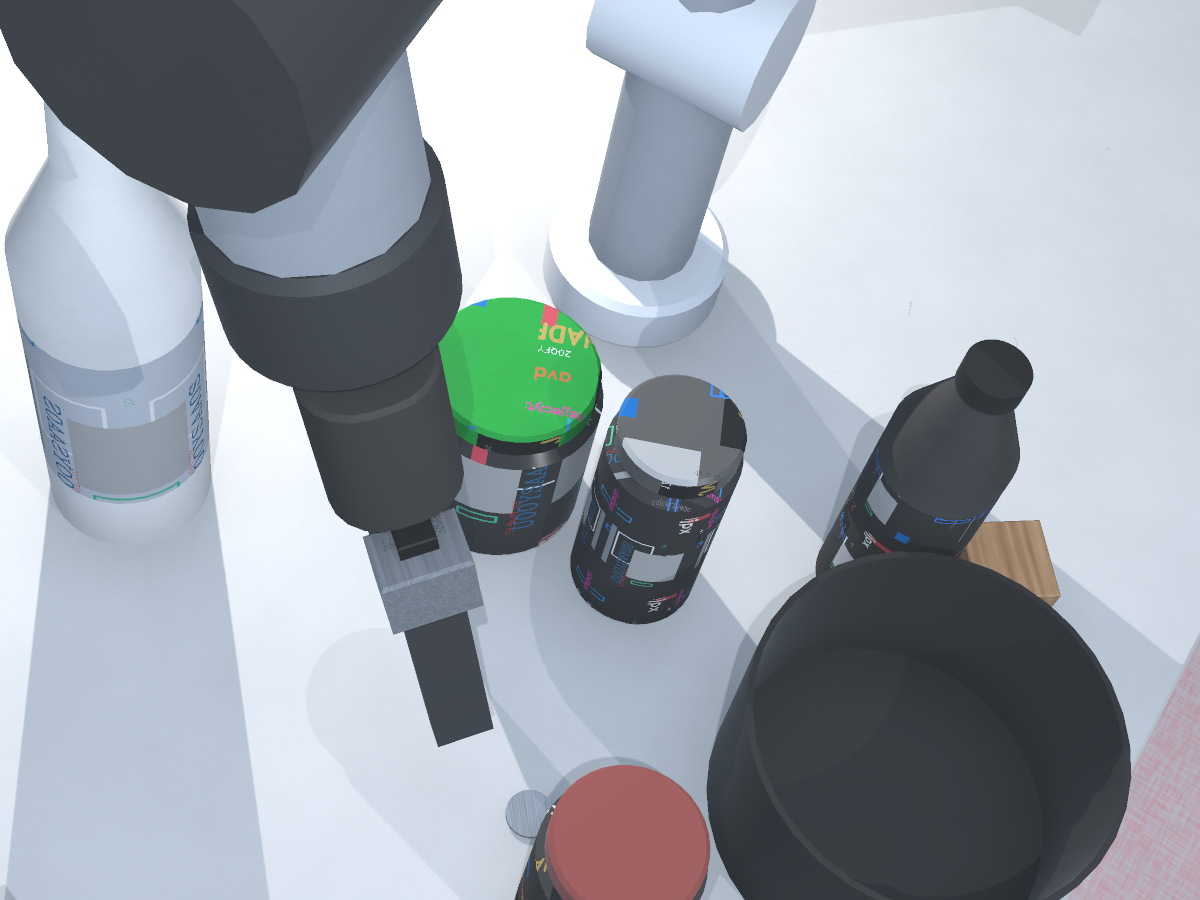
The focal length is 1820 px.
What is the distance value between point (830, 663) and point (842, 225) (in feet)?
0.919

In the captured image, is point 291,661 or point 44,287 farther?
point 291,661

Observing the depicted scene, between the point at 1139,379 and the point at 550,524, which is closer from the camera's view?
the point at 550,524

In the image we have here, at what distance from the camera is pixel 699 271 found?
3.170 ft

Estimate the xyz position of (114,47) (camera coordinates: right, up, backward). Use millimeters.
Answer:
(-94, 78, -355)

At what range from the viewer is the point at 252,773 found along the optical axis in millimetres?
821

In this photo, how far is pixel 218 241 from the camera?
0.422m

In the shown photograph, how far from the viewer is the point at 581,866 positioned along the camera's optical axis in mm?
713

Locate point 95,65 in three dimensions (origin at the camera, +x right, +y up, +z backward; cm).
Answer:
(-10.0, 7.6, -36.2)

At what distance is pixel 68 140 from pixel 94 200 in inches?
1.21

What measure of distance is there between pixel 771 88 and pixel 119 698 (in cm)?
41.1

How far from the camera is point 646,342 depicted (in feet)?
3.183

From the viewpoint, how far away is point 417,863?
0.811 meters

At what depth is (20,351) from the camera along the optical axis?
3.009ft

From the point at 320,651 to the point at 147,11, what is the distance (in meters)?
0.547

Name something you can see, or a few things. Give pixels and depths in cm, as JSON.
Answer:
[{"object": "coin", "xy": [527, 812], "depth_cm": 83.0}]

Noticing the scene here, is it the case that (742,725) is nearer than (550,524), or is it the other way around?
(742,725)

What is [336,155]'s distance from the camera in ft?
1.285
